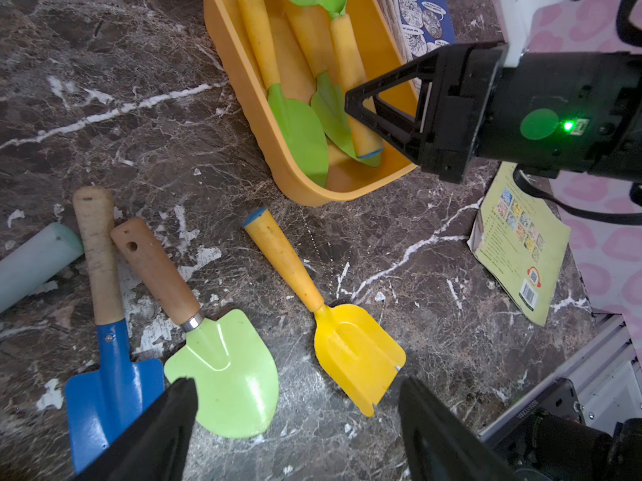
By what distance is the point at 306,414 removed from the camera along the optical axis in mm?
249

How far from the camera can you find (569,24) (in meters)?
0.51

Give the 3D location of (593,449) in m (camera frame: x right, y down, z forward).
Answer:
(0.282, 0.203, 0.309)

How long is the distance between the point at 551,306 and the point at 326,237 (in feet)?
1.28

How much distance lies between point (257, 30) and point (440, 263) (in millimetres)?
316

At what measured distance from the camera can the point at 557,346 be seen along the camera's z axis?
43.7cm

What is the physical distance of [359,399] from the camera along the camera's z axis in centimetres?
25.5

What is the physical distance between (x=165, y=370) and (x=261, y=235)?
0.396 ft

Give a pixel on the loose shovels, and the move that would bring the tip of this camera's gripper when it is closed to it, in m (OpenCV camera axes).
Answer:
(354, 358), offset (0.039, 0.055, 0.167)

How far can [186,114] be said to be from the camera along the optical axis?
23.7 centimetres

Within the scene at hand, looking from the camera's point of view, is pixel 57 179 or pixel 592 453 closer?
pixel 57 179

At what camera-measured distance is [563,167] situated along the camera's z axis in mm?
165

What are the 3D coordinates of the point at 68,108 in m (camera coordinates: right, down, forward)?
(-0.201, -0.098, 0.196)

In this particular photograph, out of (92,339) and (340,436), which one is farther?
(340,436)

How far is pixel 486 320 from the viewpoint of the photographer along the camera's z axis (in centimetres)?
37.6

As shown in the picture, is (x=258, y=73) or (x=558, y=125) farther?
(x=258, y=73)

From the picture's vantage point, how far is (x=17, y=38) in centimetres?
18.7

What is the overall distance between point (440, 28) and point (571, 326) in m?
0.47
